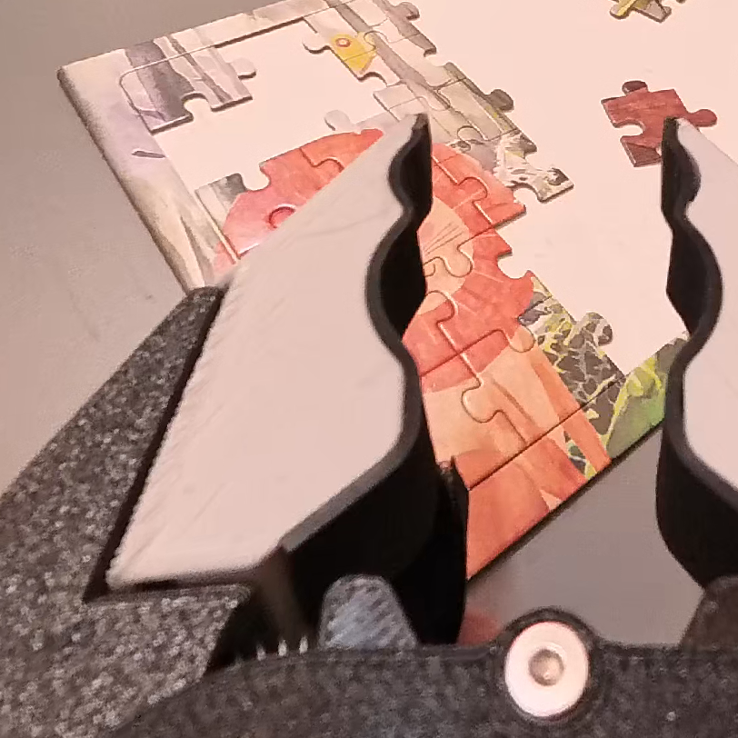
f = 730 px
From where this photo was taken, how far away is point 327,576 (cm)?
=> approximately 7.5 centimetres
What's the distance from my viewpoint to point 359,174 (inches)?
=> approximately 4.5 inches
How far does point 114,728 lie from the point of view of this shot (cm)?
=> approximately 6.5 centimetres
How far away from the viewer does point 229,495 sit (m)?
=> approximately 0.077 metres
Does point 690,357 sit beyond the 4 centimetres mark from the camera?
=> yes
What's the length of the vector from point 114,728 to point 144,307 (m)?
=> approximately 0.168 metres
